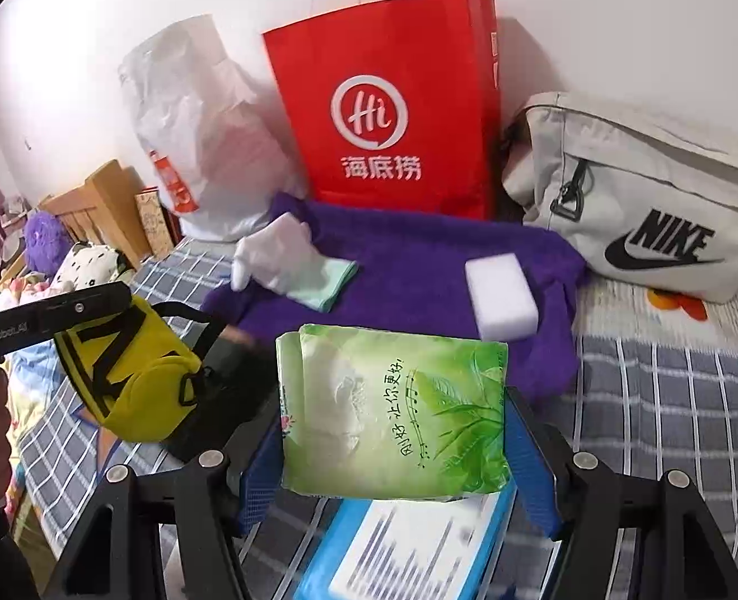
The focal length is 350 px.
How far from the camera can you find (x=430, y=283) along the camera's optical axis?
34.6 cm

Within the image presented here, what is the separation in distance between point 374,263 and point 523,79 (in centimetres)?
28.9

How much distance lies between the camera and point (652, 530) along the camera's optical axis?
0.05m

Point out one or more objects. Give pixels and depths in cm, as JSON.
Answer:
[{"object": "blue packet", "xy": [407, 570], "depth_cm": 13.6}, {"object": "green tissue pack", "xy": [391, 408], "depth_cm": 9.8}, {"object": "grey Nike bag", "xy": [659, 200], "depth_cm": 22.2}]

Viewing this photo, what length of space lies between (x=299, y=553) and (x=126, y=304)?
204 millimetres

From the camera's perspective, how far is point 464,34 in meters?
0.22

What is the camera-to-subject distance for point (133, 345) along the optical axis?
0.596 feet

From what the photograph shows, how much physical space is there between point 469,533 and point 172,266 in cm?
52.1

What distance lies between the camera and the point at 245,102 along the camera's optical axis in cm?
41.0

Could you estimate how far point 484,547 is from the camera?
0.14 metres

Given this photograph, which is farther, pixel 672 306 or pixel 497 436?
pixel 672 306

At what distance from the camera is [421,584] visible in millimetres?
129

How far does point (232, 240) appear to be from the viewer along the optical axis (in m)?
0.48

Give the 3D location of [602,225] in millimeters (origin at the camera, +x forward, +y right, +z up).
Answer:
(269, 221, 72)

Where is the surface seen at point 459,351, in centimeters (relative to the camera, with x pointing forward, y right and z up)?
(10.5, 2.9, -1.6)

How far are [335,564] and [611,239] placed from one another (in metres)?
0.35

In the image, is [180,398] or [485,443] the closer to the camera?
[485,443]

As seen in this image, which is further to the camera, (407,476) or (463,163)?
(463,163)
